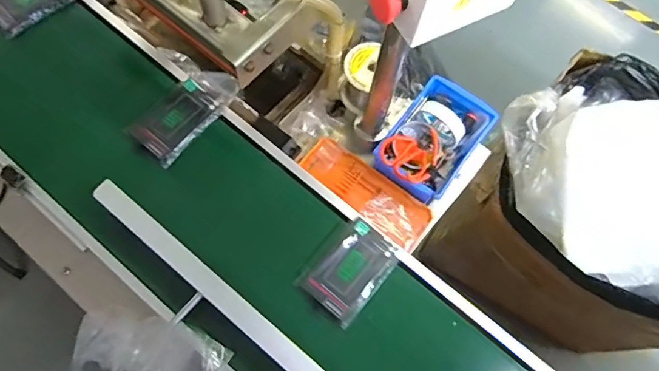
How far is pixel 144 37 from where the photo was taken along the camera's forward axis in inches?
32.29

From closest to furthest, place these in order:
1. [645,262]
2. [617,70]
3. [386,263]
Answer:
[386,263] < [645,262] < [617,70]

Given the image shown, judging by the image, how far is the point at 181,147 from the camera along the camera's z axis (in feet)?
2.377

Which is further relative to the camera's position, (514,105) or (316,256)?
(514,105)

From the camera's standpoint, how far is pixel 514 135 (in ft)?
3.283

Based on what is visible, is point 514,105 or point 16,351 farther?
point 16,351

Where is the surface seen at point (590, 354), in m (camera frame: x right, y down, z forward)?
(0.742, 0.480, 1.351)

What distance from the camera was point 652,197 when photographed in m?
1.002

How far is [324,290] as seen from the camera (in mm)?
660

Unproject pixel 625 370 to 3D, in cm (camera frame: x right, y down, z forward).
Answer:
(78.8, 49.0, 126.1)

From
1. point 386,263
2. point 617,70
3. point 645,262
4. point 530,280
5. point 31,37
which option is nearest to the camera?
point 386,263

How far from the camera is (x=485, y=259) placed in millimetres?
1407

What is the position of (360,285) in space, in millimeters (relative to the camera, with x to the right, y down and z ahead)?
(44, 140, 667)

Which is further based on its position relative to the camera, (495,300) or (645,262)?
(495,300)

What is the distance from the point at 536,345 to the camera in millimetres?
1466

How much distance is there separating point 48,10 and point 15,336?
1.095 meters

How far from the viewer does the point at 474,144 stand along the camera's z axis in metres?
0.799

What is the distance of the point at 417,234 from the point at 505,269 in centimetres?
73.0

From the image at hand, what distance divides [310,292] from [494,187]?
0.558m

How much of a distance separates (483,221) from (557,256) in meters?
0.473

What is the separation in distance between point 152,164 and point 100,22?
28.3 cm

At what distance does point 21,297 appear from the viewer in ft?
4.591

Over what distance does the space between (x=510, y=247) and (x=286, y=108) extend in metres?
0.843
